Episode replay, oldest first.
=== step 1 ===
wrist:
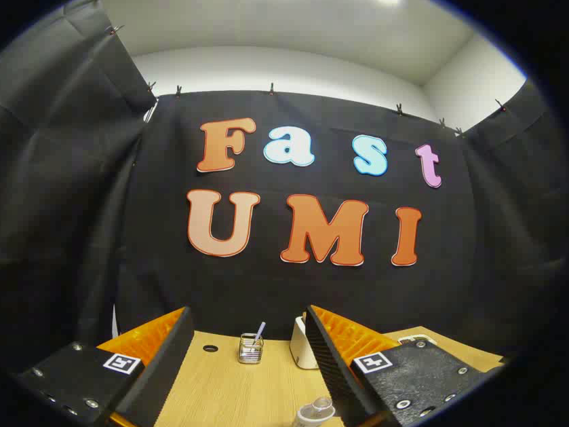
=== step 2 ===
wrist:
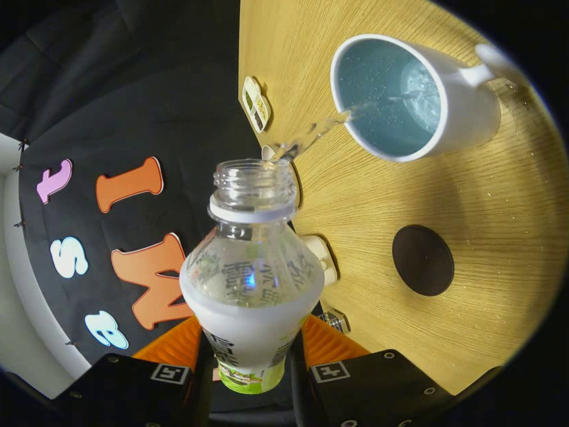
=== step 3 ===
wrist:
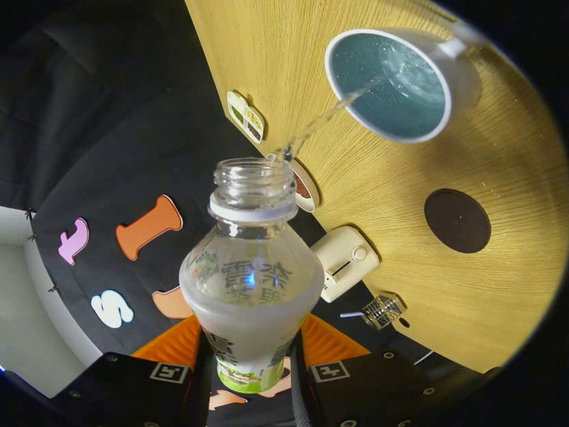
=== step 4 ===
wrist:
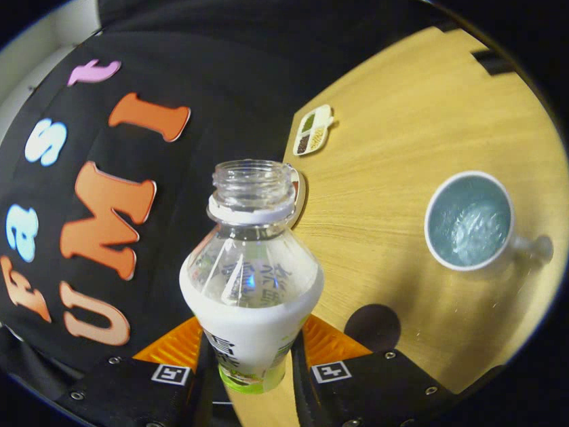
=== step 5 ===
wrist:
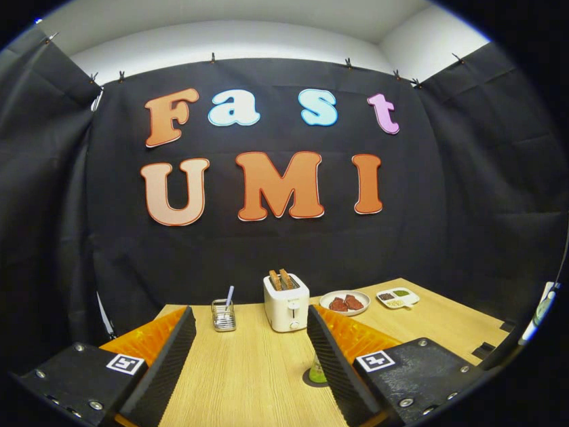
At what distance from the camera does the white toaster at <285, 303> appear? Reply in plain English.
That's 0.621 m.
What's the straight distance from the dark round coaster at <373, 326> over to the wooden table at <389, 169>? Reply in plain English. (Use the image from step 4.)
They're about 0.285 m apart.
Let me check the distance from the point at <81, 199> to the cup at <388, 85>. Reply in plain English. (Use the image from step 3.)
My estimate is 1.291 m.
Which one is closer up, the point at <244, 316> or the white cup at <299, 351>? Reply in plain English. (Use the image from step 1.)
Should be the white cup at <299, 351>.
